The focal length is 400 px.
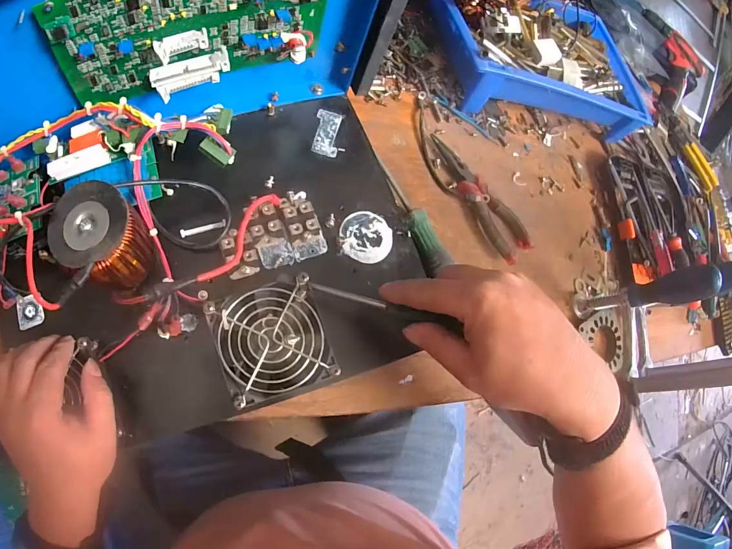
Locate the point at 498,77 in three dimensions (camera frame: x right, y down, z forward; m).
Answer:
(0.154, -0.219, 0.390)

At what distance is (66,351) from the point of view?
0.706 ft

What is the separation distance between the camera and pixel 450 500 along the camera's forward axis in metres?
0.472

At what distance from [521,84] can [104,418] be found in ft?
1.684

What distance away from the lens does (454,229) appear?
0.402 metres

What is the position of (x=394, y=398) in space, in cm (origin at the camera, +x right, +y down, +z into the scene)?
(2.8, 11.0, 34.7)

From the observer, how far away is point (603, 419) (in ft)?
0.665

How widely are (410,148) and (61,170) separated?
0.335 meters

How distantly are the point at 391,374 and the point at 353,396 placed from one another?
0.039 metres

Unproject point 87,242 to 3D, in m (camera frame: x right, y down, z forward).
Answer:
(-0.172, -0.024, 0.205)

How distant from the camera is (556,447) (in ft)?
0.703

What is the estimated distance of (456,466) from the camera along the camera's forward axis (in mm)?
504

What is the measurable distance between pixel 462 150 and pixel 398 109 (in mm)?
85

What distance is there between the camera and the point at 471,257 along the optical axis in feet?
1.313

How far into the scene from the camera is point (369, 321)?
1.086 feet

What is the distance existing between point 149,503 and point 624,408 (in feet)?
1.582

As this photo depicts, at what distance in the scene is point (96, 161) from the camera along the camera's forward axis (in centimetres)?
24.3
